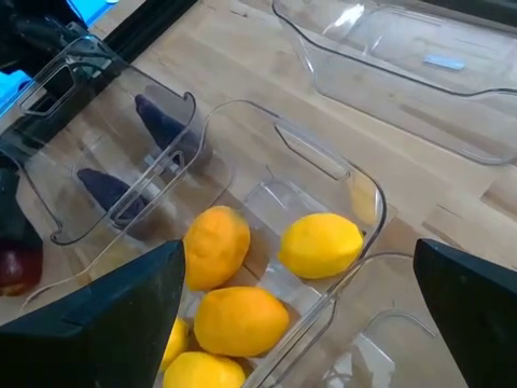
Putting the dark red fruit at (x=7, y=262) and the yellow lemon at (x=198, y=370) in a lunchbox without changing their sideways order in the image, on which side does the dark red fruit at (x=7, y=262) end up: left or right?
Left.
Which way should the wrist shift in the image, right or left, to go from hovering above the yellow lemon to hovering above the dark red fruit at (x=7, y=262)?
Left.
